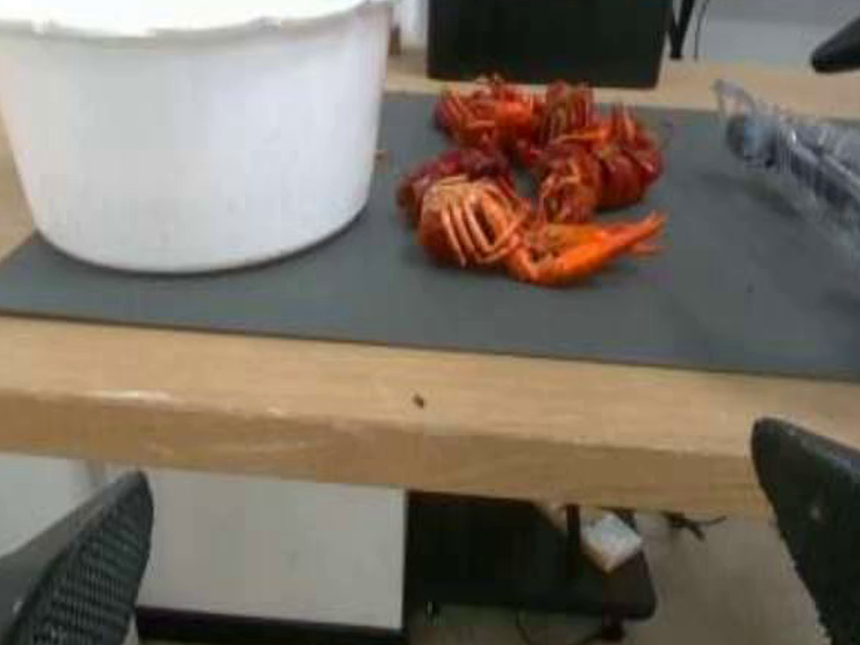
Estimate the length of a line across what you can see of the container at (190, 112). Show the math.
Actual span ≈ 18.5 cm
Opposite edges: (0, 112), (378, 112)
Span in the image = 378 - 0 = 378 px
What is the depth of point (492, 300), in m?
0.346
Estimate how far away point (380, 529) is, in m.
1.151
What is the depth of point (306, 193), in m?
0.360
